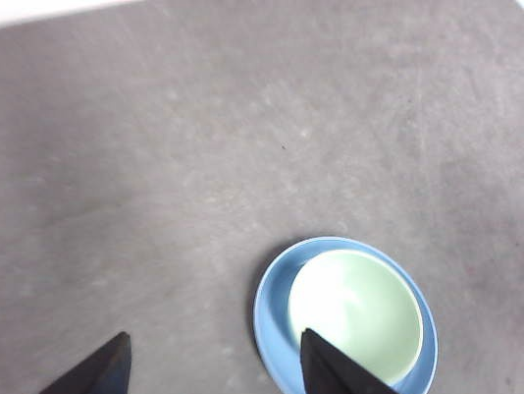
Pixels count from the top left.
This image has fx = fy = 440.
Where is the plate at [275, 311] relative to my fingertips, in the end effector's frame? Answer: Right 6.0 cm / down 16.9 cm / forward 30.9 cm
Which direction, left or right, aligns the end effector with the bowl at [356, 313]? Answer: Right
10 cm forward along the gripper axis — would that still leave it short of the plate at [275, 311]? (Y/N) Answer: Y
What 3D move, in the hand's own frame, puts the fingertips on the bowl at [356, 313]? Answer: Right 15.2 cm / down 18.1 cm / forward 32.5 cm
